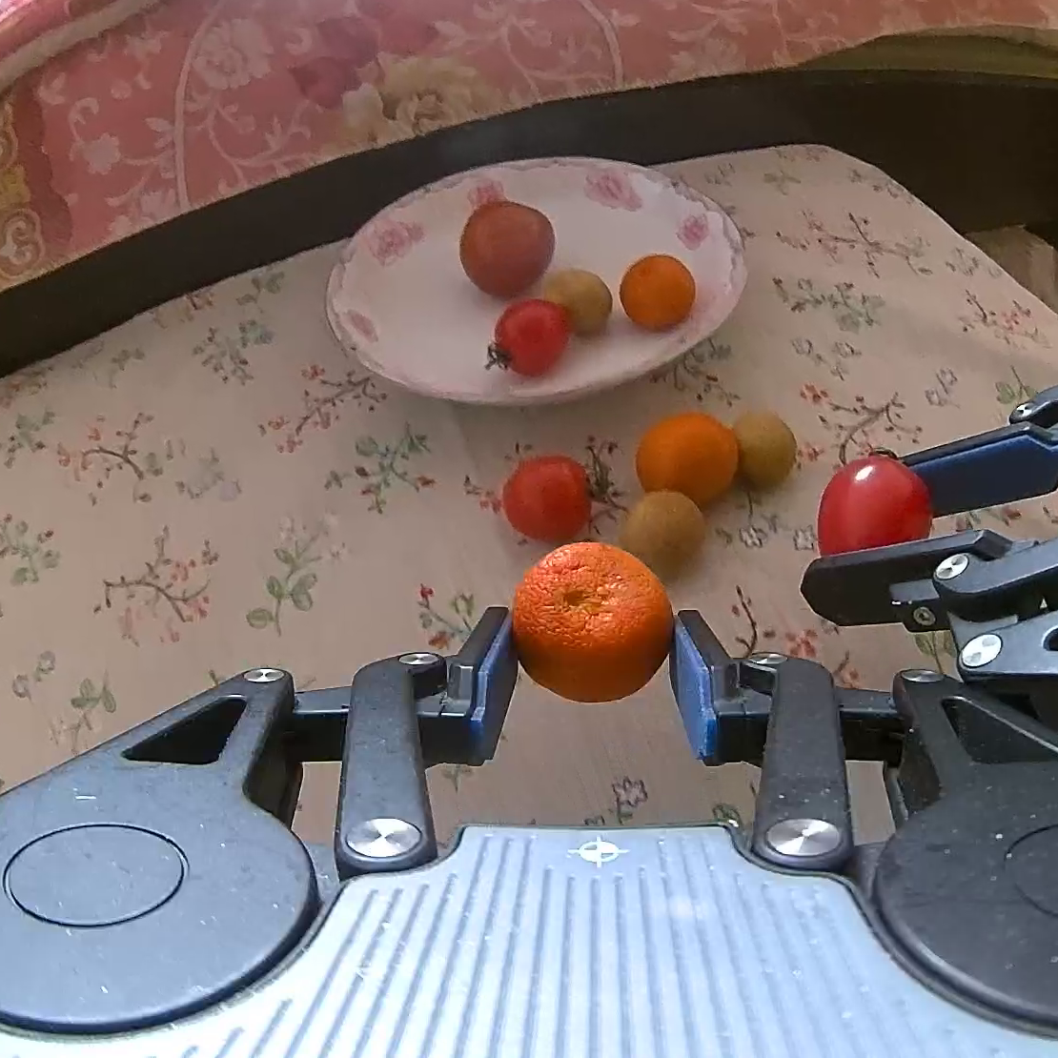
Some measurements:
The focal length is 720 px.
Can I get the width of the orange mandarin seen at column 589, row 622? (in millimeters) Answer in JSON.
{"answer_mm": 33}

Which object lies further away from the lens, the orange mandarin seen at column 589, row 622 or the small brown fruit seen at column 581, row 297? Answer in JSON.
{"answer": "small brown fruit"}

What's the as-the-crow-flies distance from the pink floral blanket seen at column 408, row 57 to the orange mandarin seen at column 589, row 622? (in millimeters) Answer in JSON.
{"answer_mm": 319}

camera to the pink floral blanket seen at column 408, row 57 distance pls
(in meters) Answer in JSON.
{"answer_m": 0.320}

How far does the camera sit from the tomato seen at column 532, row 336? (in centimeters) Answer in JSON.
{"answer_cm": 27.0}

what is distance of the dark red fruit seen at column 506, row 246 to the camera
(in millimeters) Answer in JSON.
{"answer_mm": 299}

